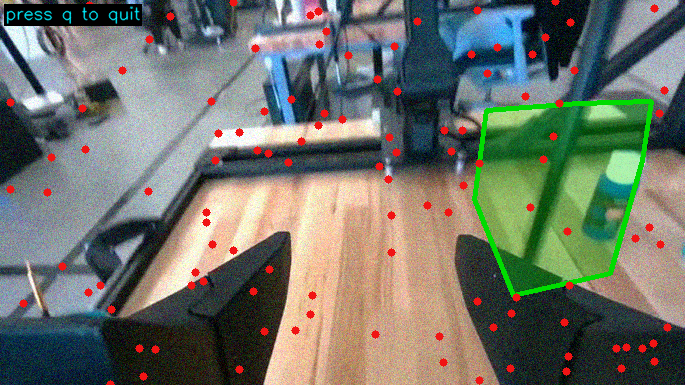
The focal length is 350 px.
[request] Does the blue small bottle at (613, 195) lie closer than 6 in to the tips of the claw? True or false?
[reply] False.
